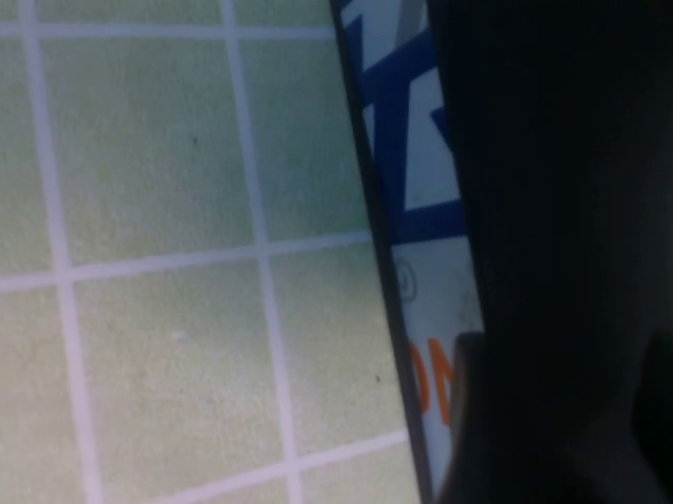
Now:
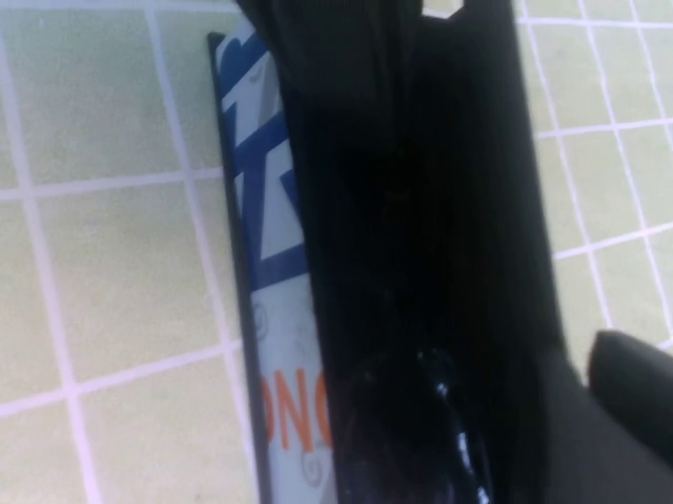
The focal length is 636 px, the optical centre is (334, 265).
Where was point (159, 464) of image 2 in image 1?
[340, 341]
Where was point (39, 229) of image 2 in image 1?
[239, 72]
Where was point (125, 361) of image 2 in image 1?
[315, 228]
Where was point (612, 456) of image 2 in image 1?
on the gripper
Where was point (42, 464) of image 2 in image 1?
[230, 322]
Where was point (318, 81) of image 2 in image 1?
out of view
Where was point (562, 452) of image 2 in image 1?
on the gripper
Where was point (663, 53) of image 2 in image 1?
out of view
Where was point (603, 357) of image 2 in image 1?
on the gripper
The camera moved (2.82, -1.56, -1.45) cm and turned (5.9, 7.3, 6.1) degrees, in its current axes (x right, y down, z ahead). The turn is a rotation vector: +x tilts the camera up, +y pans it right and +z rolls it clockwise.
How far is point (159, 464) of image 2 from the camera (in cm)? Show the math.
In image 1: (340, 341)
Lens distortion: small
With the camera's turn undone = (340, 341) rotated by (-5.9, -7.3, -6.1) degrees = (270, 412)
Shift in x = 270 − 159 = 111 px
Pixels from centre = 270 − 334 = -64 px
Depth = (focal length × move right − pixels from centre × move ahead) / shift = (636 × 2.82 − (-64) × (-1.45)) / 111 = (1793.52 − 92.8) / 111 = 1700.72 / 111 = 15.3 cm
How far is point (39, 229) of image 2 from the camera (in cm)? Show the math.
In image 1: (239, 72)
Lens distortion: small
With the camera's turn undone = (239, 72) rotated by (-5.9, -7.3, -6.1) degrees = (141, 152)
Shift in x = 141 − 39 = 102 px
Pixels from centre = 141 − 334 = -193 px
Depth = (focal length × move right − pixels from centre × move ahead) / shift = (636 × 2.82 − (-193) × (-1.45)) / 102 = (1793.52 − 279.85) / 102 = 1513.67 / 102 = 14.8 cm
